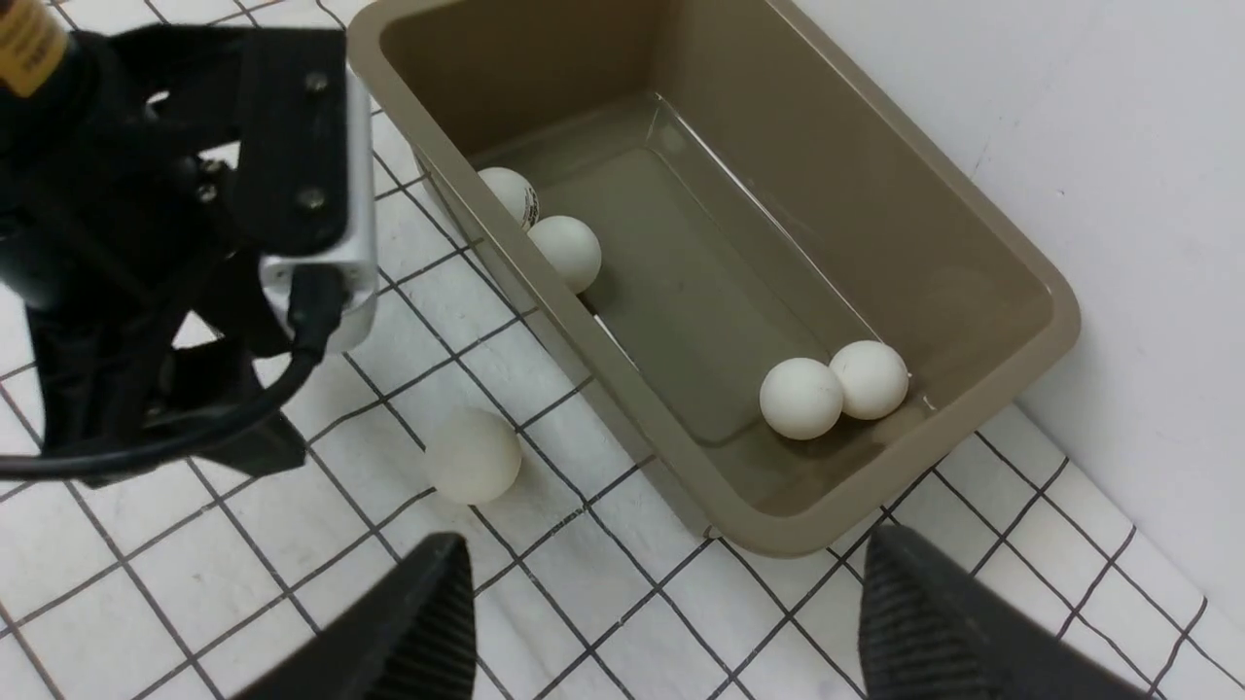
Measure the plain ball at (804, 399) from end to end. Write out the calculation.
Real size ≈ 3.9 cm
Edges: (760, 399), (842, 399)
Apparent size = 842 − 760 = 82 px
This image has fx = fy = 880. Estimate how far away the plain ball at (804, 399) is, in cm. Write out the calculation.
Depth = focal length × real size ÷ apparent size = 880 × 3.9 ÷ 82 = 41.9 cm
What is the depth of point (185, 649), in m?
0.33
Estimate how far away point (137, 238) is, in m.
0.23
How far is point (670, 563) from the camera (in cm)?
39.4
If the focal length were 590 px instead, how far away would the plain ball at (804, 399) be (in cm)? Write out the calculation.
Depth = focal length × real size ÷ apparent size = 590 × 3.9 ÷ 82 = 28.1 cm
